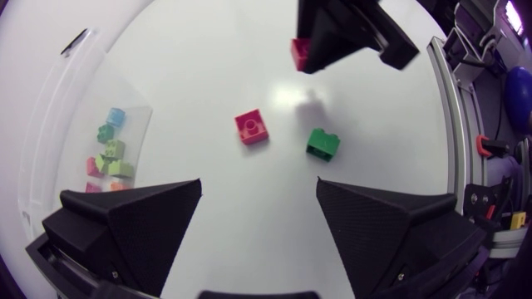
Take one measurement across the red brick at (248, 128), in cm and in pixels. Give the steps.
Physical size ≈ 3.3 cm
Edges: (237, 132), (263, 123)
Size in pixels = √((263 − 237)² + (132 − 123)²) = 28 px
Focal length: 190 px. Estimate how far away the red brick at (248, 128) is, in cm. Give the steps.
Distance from the camera = focal length × physical size ÷ size in pixels = 190 × 3.3 ÷ 28 = 22.4 cm
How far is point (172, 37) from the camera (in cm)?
35.6
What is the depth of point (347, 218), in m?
0.07
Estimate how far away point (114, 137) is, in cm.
20.4
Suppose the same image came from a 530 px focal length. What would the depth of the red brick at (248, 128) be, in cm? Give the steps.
Distance from the camera = focal length × physical size ÷ size in pixels = 530 × 3.3 ÷ 28 = 62.5 cm
